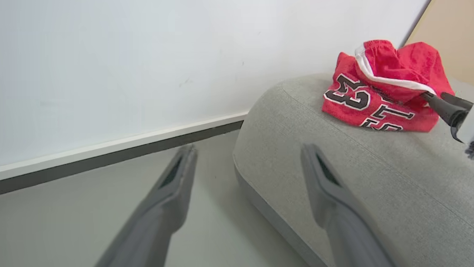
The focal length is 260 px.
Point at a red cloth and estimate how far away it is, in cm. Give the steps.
Position in the image: (375, 102)
Edges: (386, 129), (391, 43)
Span in pixels = sqrt((391 - 386)^2 + (129 - 43)^2) = 86 px
True span ≈ 14.6 cm
Depth = focal length * true span / span in pixels = 260 * 14.6 / 86 = 44.1 cm
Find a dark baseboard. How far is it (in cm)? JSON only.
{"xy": [51, 172], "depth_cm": 55.2}
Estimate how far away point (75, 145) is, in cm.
56.3
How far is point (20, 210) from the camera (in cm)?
49.4
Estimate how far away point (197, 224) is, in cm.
58.9
